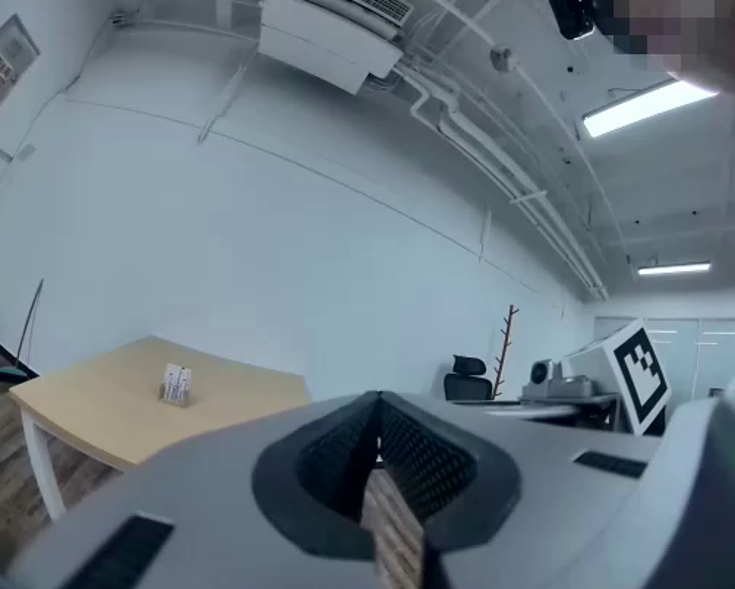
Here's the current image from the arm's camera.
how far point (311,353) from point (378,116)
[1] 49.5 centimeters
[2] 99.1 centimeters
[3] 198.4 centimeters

3

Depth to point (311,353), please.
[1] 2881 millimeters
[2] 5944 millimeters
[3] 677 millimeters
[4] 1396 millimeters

4

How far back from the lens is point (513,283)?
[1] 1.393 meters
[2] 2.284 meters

2

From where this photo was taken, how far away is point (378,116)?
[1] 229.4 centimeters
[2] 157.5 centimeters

2

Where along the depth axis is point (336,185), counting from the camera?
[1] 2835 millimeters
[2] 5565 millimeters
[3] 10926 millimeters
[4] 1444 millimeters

4

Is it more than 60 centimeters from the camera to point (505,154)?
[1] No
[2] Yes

2

